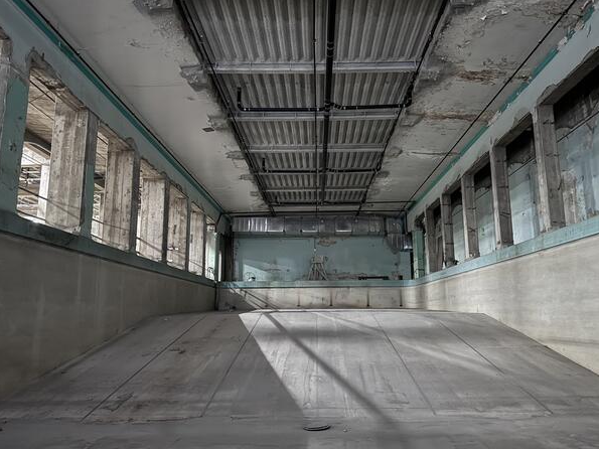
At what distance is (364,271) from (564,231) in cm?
929

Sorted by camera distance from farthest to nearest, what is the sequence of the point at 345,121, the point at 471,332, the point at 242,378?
the point at 345,121 → the point at 471,332 → the point at 242,378

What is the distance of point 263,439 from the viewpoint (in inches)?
144

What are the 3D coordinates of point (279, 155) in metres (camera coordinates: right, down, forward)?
(-0.40, -1.39, 9.95)

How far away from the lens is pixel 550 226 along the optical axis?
6.01 meters

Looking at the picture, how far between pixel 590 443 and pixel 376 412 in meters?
1.73

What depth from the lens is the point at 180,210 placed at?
10.7 metres

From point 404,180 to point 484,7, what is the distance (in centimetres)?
628

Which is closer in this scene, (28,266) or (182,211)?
(28,266)

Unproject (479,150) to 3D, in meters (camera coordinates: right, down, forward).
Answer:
(3.13, -1.28, 8.45)

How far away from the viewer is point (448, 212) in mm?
10625

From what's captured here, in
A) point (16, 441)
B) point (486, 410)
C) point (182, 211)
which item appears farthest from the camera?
point (182, 211)

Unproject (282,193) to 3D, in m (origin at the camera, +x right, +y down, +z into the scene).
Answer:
(-0.44, -0.79, 12.72)

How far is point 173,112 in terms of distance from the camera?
301 inches

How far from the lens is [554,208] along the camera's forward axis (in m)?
6.05

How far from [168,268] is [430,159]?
18.0 ft

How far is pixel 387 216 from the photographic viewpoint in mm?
14675

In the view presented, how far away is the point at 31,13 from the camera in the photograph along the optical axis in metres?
5.24

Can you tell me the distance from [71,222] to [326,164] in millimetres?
5494

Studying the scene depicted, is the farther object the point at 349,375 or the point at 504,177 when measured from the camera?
the point at 504,177

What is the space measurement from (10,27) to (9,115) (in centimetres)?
86

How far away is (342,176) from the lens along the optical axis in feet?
37.1

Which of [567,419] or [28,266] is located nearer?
[567,419]
